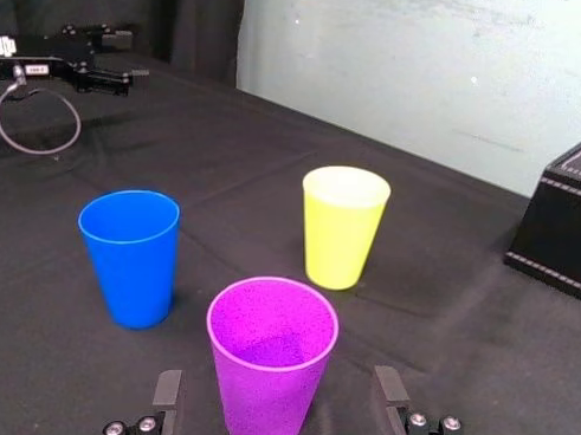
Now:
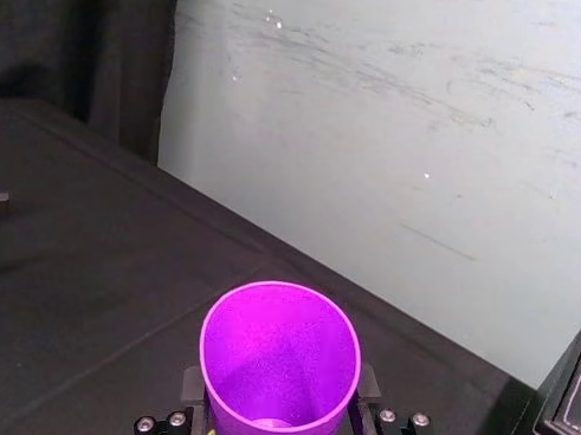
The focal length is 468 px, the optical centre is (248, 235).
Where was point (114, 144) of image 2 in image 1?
[201, 77]
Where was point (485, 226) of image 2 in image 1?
[529, 117]
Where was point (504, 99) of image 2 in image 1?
out of view
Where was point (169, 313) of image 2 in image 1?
[264, 168]
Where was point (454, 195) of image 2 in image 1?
[500, 93]
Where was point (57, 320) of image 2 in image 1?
[184, 171]
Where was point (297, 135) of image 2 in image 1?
[355, 63]
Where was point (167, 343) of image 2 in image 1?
[265, 182]
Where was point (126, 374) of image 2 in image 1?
[239, 196]
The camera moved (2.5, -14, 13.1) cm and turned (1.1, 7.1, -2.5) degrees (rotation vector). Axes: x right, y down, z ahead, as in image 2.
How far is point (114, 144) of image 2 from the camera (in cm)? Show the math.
Same point in image 1: (201, 77)
Lens distortion: small
Without the rotation = (201, 77) rotated by (-1.1, -7.1, 2.5) degrees = (149, 81)
Parallax in y = 81 − 144 = -63 px
Pixels from centre = 81 − 235 = -154 px
Depth = (focal length × move down − pixels from centre × move ahead) ÷ parallax = (468 × (-14) − (-154) × 13.1) ÷ (-63) = (-6552 − (-2017.4)) ÷ (-63) = -4534.6 ÷ (-63) = 72.0 cm
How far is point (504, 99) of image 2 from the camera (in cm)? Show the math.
Same point in image 1: out of view, so can't triangulate
Depth by eye ≈ 57.6 cm
